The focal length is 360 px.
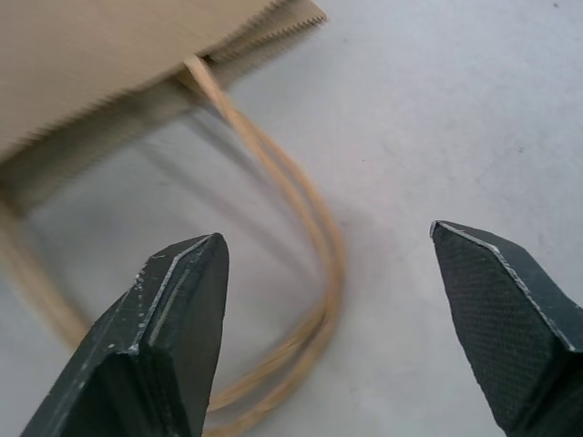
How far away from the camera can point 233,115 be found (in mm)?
125

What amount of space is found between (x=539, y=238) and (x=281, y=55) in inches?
4.62

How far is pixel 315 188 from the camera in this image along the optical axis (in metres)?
0.125

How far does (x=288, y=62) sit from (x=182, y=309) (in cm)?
11.2

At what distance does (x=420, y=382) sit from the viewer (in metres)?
0.104

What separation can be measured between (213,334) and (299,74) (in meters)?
0.105

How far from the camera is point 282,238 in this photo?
0.118 metres

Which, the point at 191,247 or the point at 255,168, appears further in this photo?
the point at 255,168

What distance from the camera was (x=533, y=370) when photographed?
0.060m

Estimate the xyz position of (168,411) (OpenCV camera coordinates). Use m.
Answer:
(-0.021, 0.033, 0.061)

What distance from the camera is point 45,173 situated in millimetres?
117

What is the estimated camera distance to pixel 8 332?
0.100m

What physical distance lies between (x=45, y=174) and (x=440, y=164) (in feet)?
0.451

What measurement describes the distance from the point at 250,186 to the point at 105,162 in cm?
5.1

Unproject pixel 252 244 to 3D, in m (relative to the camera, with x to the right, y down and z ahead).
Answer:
(-0.013, 0.009, 0.116)

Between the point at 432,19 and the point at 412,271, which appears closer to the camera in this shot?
the point at 412,271

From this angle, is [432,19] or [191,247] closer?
[191,247]

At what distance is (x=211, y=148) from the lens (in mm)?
127

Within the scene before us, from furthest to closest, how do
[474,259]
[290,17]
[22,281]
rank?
[290,17] > [22,281] > [474,259]

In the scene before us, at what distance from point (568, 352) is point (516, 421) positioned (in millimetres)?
19

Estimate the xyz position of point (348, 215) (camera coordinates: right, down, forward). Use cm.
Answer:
(1.9, -0.1, 12.2)

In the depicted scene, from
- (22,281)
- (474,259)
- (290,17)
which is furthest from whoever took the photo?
(290,17)

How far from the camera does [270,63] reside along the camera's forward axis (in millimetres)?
141
